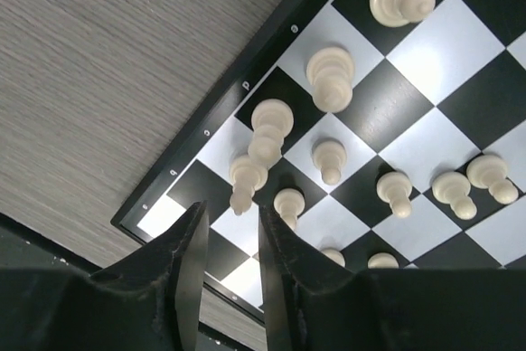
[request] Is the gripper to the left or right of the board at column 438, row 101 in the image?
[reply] left
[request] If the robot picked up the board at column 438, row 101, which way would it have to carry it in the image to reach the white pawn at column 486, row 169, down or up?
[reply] down
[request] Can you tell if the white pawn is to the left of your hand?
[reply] no
